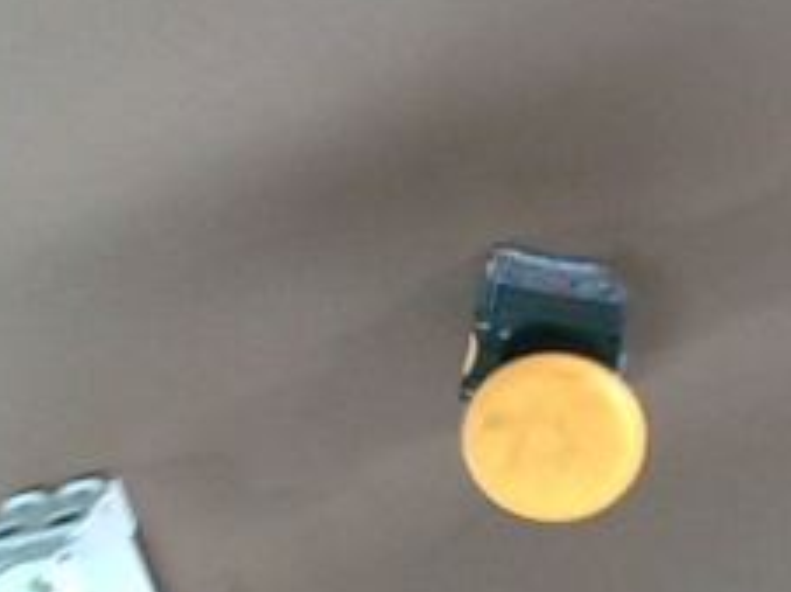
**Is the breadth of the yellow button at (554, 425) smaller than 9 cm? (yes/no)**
yes

